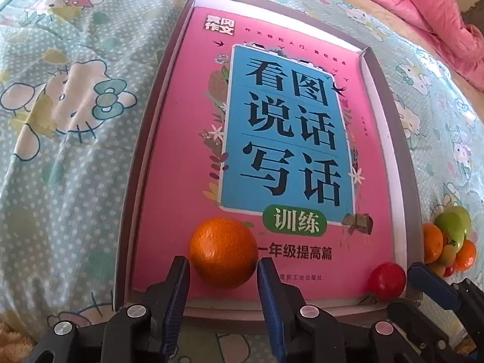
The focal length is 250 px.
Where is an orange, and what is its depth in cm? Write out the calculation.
Pixel: (222, 244)
Edges: (223, 217), (223, 288)
Span in pixels = 288 - 217 = 71 px
Real span: about 3.6 cm
Distance = focal length * real span / span in pixels = 250 * 3.6 / 71 = 12.7 cm
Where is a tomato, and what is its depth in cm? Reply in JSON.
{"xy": [386, 281], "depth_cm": 15.0}
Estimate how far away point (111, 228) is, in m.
0.141
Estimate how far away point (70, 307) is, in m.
0.121
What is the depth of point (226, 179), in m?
0.167
